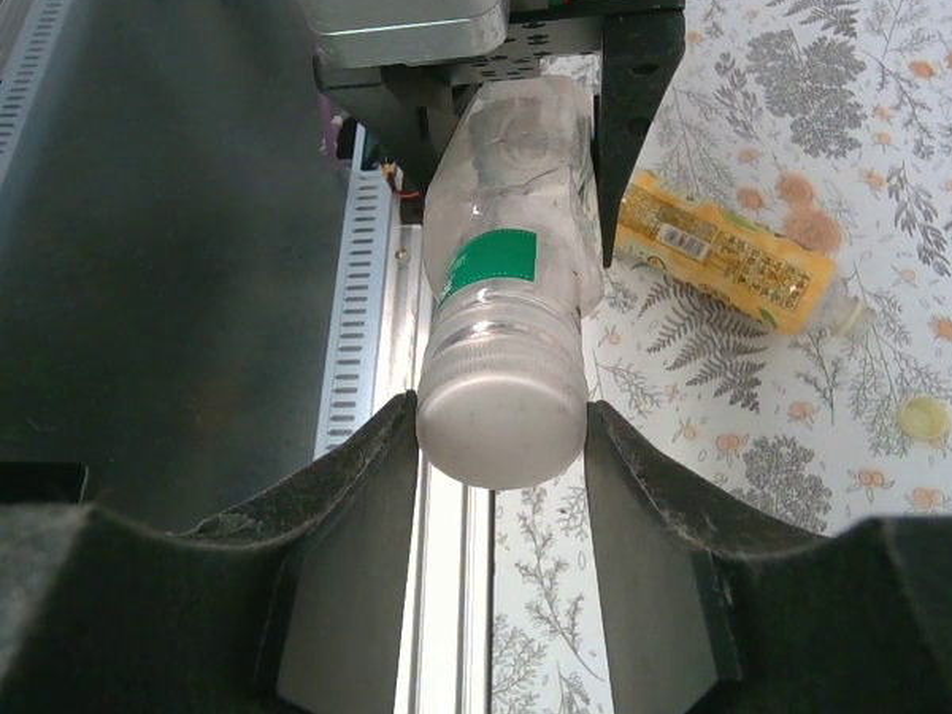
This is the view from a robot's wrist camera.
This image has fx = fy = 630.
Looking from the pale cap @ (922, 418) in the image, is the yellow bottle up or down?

Up

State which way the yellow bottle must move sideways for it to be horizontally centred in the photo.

Left

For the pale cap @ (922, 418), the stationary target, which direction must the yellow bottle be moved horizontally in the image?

Right

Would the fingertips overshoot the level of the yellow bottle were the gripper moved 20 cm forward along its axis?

Nope

